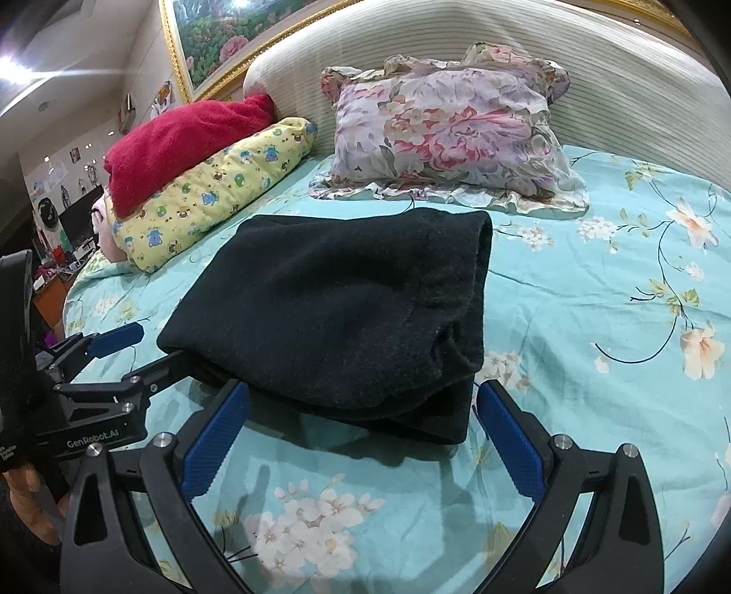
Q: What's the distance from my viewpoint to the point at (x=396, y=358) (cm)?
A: About 12.2 cm.
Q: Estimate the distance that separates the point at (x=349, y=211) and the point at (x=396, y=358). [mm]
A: About 318 mm.
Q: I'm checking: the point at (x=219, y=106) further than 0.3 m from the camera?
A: Yes.
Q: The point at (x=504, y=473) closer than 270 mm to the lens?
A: Yes.
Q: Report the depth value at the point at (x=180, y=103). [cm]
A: About 101.1 cm.
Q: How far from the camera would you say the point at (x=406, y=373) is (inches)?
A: About 4.6 in.
